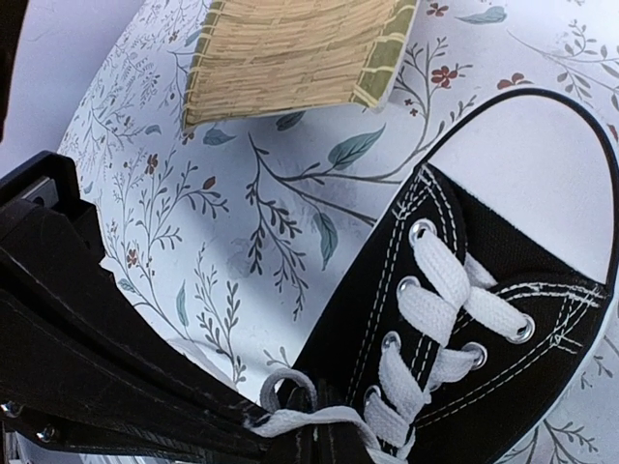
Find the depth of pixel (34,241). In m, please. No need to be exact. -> I'd say 0.06 m.
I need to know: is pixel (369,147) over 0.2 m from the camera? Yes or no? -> no
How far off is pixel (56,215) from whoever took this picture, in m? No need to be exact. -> Close to 0.07 m.
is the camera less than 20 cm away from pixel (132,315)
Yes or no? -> yes
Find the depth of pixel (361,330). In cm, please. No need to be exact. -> 10 cm.
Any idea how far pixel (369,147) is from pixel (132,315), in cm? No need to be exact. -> Estimated: 12 cm.
